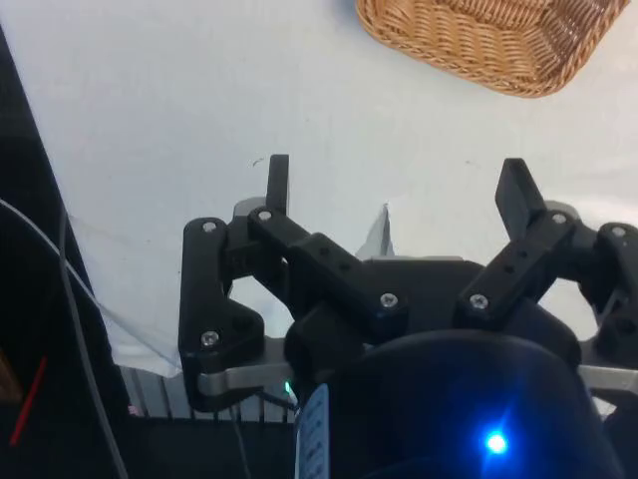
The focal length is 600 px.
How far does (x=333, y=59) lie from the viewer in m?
0.574

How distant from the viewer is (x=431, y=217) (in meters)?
0.714

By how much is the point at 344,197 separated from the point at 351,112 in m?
0.113

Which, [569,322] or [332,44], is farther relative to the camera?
[569,322]

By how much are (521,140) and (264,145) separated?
269 mm

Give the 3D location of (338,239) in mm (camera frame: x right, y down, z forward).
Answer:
(22, -13, 747)

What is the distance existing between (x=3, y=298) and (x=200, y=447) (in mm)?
416

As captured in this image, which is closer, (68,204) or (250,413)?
(68,204)

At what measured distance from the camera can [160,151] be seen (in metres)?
0.658

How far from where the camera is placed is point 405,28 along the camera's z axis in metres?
0.497

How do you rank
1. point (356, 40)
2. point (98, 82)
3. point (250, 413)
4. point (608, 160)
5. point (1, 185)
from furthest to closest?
point (250, 413) > point (1, 185) > point (608, 160) > point (98, 82) > point (356, 40)

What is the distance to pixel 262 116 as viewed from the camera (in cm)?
62.1

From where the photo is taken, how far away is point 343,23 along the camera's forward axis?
1.800ft

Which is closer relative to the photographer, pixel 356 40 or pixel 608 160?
pixel 356 40

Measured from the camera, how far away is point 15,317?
1057mm

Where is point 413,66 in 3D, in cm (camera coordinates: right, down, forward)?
(8.7, -17.4, 57.7)

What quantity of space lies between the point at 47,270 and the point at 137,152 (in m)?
0.446

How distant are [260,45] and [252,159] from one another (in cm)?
13.3

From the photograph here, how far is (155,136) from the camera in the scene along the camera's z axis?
25.34 inches

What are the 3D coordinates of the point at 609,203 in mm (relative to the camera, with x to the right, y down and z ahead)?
(324, -53, 687)

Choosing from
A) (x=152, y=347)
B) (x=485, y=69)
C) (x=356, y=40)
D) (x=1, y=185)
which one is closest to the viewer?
(x=485, y=69)

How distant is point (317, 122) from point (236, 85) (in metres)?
0.089

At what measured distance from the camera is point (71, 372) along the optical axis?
1108 millimetres
